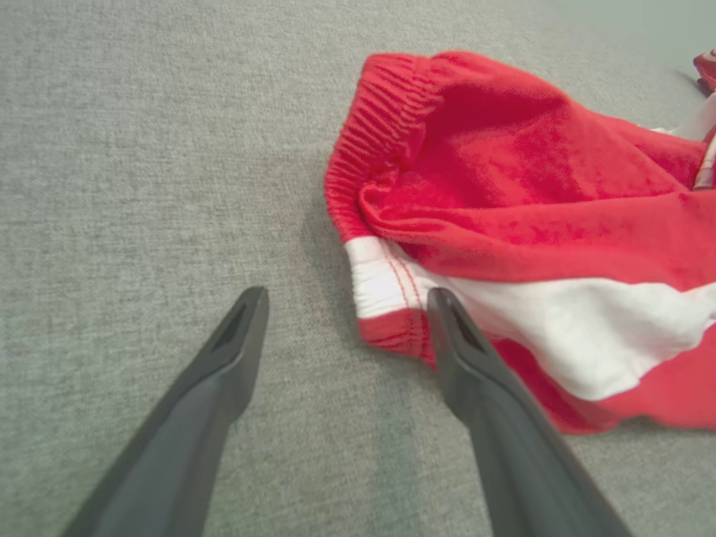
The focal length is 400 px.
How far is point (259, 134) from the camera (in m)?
0.136
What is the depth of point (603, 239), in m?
0.117
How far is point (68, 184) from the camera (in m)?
0.106
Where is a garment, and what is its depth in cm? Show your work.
Location: (546, 219)
Opposite edges: (589, 110), (593, 433)
Size in the image = sqrt((593 - 589)^2 + (433 - 110)^2) = 323 px
True size: about 10.0 cm
Depth = focal length * true size / size in the image = 400 * 10.0 / 323 = 12.4 cm
